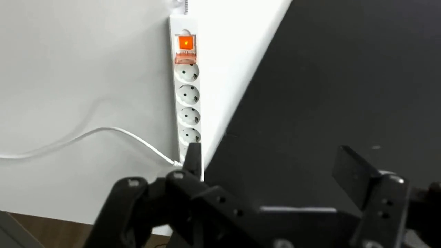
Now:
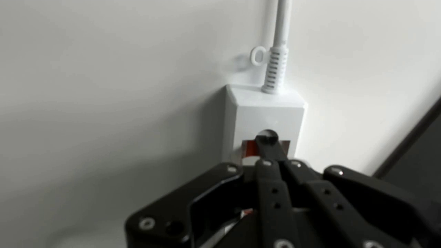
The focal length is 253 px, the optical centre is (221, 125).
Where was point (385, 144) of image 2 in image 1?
[260, 48]
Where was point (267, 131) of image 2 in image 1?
[185, 30]
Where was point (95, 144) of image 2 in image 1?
[112, 47]
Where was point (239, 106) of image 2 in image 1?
[171, 18]
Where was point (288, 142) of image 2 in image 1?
[195, 35]
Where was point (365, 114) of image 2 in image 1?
[245, 29]
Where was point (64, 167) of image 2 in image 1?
[98, 61]
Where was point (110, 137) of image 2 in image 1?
[119, 43]
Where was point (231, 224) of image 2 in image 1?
on the gripper
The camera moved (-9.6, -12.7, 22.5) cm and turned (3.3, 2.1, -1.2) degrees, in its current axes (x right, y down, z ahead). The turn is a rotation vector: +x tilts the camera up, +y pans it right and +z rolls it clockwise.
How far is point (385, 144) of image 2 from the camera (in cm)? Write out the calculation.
In image 1: (260, 48)
Lens distortion: small
Corrected for the turn = (260, 48) rotated by (-3.3, -2.1, 1.2) degrees = (251, 65)
Parallax in x = 251 - 385 = -134 px
Pixels from centre = 251 - 221 = 30 px
Depth = (focal length * move right - pixels from centre * move ahead) / parallax = (253 * (-9.6) - 30 * 22.5) / (-134) = (-2428.8 - 675) / (-134) = -3103.8 / (-134) = 23.2 cm
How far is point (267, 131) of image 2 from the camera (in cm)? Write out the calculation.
In image 1: (185, 30)
Lens distortion: small
Corrected for the turn = (185, 30) rotated by (-3.3, -2.1, 1.2) degrees = (178, 45)
Parallax in x = 178 - 267 = -89 px
Pixels from centre = 178 - 221 = -43 px
Depth = (focal length * move right - pixels from centre * move ahead) / parallax = (253 * (-9.6) - (-43) * 22.5) / (-89) = (-2428.8 - (-967.5)) / (-89) = -1461.3 / (-89) = 16.4 cm
